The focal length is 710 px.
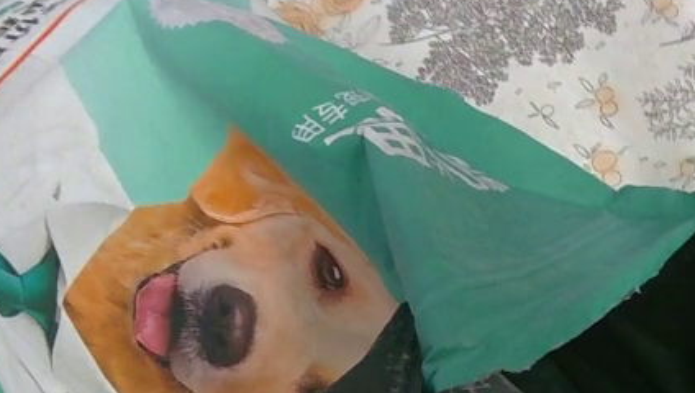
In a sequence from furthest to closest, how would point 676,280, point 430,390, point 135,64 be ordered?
point 135,64 > point 676,280 > point 430,390

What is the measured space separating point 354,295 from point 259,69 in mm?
66

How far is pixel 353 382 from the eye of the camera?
9.8 centimetres

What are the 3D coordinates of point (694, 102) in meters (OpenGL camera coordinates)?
(0.183, 0.050, -0.355)

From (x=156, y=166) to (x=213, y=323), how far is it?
0.170ft

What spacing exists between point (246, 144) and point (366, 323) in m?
0.060

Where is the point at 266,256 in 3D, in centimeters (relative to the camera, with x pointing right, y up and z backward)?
(-2.0, -1.6, -18.7)

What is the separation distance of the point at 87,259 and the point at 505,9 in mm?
269

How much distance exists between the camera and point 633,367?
0.173 meters

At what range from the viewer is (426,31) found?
16.00 inches

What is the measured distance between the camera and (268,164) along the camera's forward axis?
189 mm

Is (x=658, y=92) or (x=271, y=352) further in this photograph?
(x=658, y=92)

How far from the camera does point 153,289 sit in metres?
0.210

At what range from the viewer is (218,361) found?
0.193 m

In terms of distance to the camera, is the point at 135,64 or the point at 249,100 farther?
the point at 135,64

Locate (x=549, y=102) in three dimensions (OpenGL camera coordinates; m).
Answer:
(0.111, 0.052, -0.378)

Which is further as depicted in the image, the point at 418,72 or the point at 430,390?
the point at 418,72

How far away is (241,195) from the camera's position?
195 millimetres

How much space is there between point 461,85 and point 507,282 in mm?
289

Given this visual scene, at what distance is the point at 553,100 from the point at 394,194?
26.9 centimetres

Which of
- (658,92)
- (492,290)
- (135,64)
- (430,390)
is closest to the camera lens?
(430,390)

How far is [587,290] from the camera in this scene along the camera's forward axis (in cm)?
12.1

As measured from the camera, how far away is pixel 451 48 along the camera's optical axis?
0.401 meters
